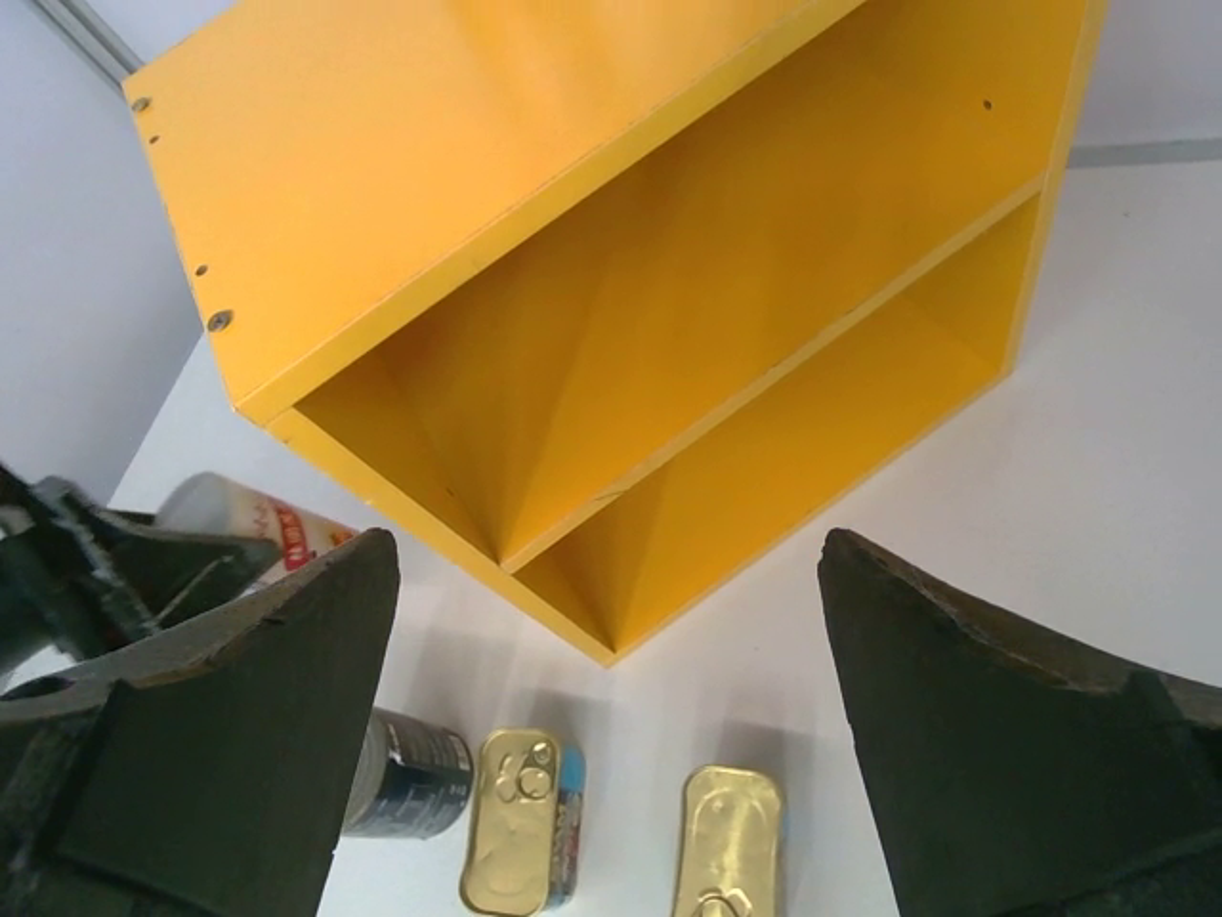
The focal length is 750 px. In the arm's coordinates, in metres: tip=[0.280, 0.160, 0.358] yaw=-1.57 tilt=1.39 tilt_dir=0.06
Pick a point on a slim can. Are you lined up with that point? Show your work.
Slim can: at (413, 782)
Where the gripper would land, going straight down: (790, 750)
Offset right in the picture ≈ -0.212 m
Offset up in the picture ≈ -0.017 m
Picture right, in the arm's axes = (cos(yaw), sin(yaw)) = (cos(-1.57), sin(-1.57)) = (0.001, -1.000)
Picture up, in the arm's axes = (-sin(yaw), cos(yaw)) = (1.000, 0.001)
Move = offset right * picture right + offset up * picture up = -0.212 * (0.001, -1.000) + (-0.017) * (1.000, 0.001) = (-0.017, 0.212) m
New position = tip + move = (0.280, 0.160) + (-0.017, 0.212) = (0.263, 0.372) m
Distance to move = sqrt((-0.017)^2 + 0.212^2) = 0.213 m
Lined up (within 0.02 m)? 0.213 >= 0.02, so no
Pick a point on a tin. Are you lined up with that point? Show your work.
Tin: at (520, 874)
Where the gripper would land, going straight down: (790, 750)
Offset right in the picture ≈ -0.152 m
Offset up in the picture ≈ -0.065 m
Picture right, in the arm's axes = (cos(yaw), sin(yaw)) = (cos(-1.57), sin(-1.57)) = (0.001, -1.000)
Picture up, in the arm's axes = (-sin(yaw), cos(yaw)) = (1.000, 0.001)
Move = offset right * picture right + offset up * picture up = -0.152 * (0.001, -1.000) + (-0.065) * (1.000, 0.001) = (-0.065, 0.152) m
New position = tip + move = (0.280, 0.160) + (-0.065, 0.152) = (0.215, 0.312) m
Distance to move = sqrt((-0.065)^2 + 0.152^2) = 0.165 m
Lined up (within 0.02 m)? 0.165 >= 0.02, so no
